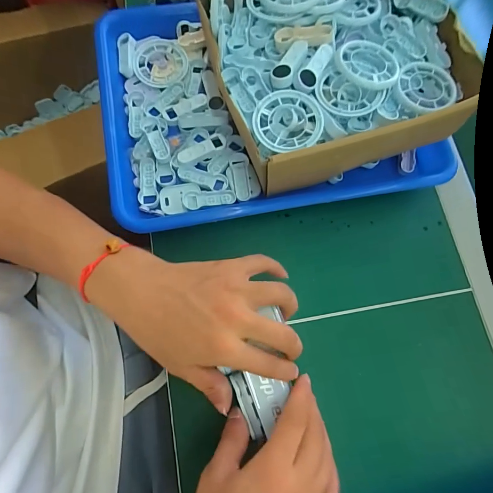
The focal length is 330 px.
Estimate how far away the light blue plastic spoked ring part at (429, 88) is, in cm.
28.4
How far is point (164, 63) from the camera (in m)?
0.346
